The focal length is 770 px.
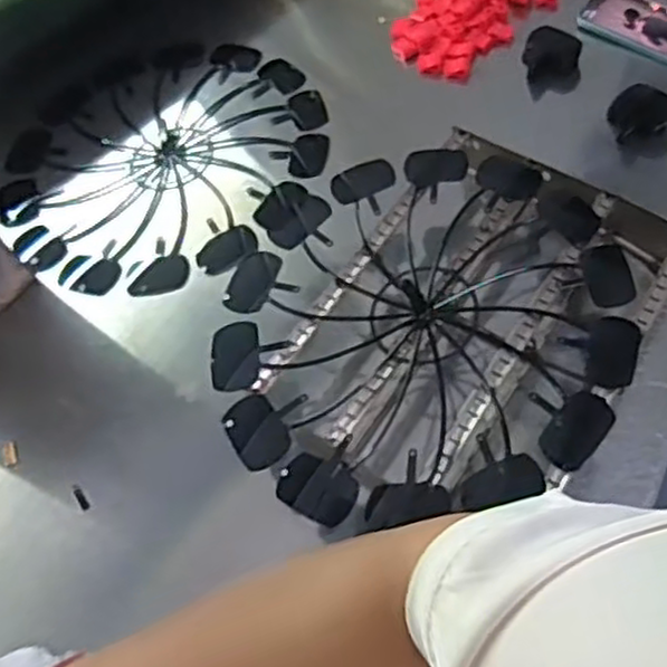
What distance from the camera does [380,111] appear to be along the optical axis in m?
1.127

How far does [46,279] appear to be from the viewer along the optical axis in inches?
31.88

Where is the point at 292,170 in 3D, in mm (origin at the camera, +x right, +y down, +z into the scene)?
(-39, -171, 806)

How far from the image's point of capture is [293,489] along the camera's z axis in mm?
597

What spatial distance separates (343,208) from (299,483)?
0.234 metres

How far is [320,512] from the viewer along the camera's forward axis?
590mm

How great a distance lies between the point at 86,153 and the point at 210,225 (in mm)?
188

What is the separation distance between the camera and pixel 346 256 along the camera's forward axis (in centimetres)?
66.7

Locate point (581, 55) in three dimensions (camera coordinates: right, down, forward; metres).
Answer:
(0.273, -0.309, 0.788)

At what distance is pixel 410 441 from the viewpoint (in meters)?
0.690

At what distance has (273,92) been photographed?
86.8 centimetres

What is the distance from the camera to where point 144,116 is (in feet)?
2.928

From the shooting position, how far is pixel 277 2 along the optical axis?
1065 mm

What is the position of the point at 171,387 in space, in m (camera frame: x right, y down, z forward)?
(-0.130, 0.040, 0.718)
